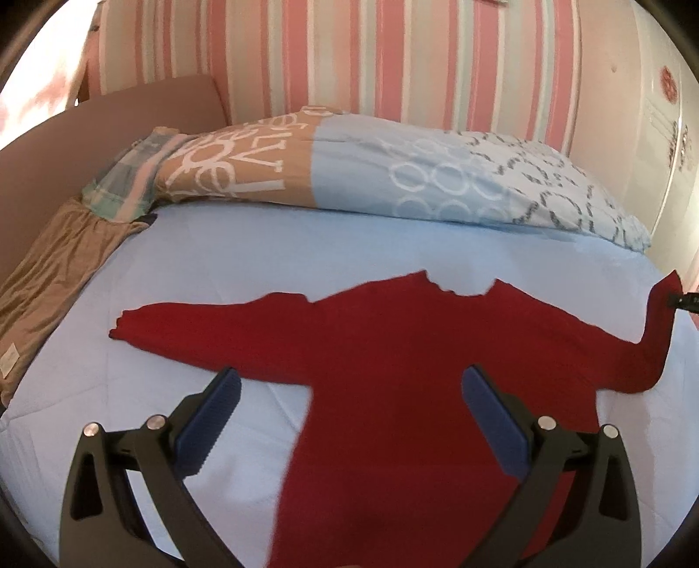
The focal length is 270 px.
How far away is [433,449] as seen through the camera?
0.236 m

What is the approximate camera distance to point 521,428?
0.208 feet

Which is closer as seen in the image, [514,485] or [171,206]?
[514,485]

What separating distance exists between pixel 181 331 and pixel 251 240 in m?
0.267

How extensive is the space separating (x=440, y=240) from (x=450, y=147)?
1.170 ft

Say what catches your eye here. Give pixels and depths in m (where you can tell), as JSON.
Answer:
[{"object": "tan cloth", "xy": [57, 271]}, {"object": "patterned duvet", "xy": [393, 175], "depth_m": 0.586}, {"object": "red knitted sweater", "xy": [393, 372], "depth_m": 0.312}, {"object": "bed", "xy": [306, 245], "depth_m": 0.541}]

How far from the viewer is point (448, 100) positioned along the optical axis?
115.0cm

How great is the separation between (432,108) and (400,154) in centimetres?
95.5

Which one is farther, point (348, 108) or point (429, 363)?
point (348, 108)

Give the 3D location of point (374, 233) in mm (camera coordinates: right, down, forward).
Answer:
(52, -117, 573)

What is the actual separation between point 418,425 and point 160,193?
0.989 meters

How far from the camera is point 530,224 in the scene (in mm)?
569

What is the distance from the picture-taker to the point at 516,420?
0.222 ft

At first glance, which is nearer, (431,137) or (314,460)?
(314,460)

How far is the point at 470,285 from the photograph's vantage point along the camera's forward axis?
44.5 centimetres

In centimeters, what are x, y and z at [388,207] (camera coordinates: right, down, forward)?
(9.0, -18.8, 61.0)

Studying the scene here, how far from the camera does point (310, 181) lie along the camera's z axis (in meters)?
0.608

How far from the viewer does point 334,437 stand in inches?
9.85
